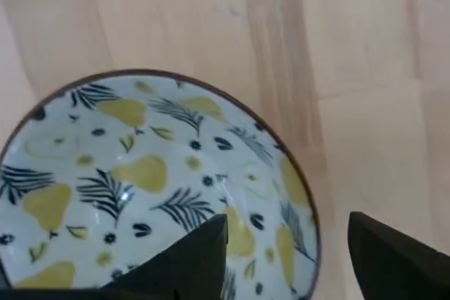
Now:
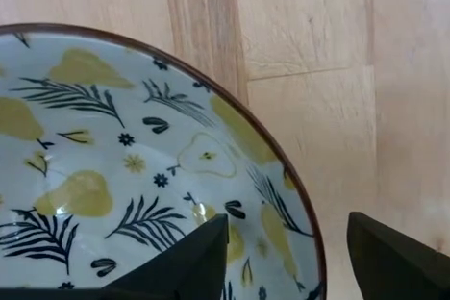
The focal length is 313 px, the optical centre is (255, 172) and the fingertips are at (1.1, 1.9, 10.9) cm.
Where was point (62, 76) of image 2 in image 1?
[183, 103]
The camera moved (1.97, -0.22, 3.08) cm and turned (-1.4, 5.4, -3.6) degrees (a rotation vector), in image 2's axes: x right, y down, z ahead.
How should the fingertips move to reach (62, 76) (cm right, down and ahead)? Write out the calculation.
Same point in image 1: (183, 103)
Lens distortion: small
Corrected for the turn = (183, 103) rotated by (1.4, -5.4, 3.6) degrees = (156, 88)
Disparity in x = 156 - 62 = 94 px
Pixels from centre = 156 - 255 = -99 px
Depth = (focal length × move right - pixels from centre × move ahead) / disparity = (313 × 1.97 - (-99) × 3.08) / 94 = (616.61 - (-304.92)) / 94 = 921.53 / 94 = 9.8 cm
Right of the camera = (x - centre x) × depth / focal length = (62 - 255) × 9.8 / 313 = -6.0 cm
Down from the camera = (y - centre y) × depth / focal length = (76 - 172) × 9.8 / 313 = -3.0 cm
From the fingertips = (right, down, depth) - fingertips = (-6.0, -3.0, 9.8) - (1.1, 1.9, 10.9) = (-7.1, -4.9, -1.1) cm
Between the fingers? no
